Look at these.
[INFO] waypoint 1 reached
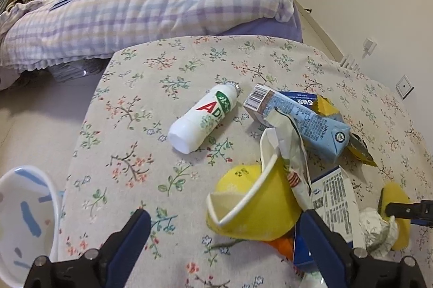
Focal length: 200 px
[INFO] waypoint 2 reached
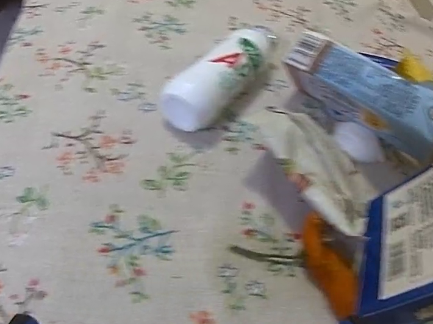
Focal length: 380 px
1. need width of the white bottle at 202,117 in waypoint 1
3.5 cm
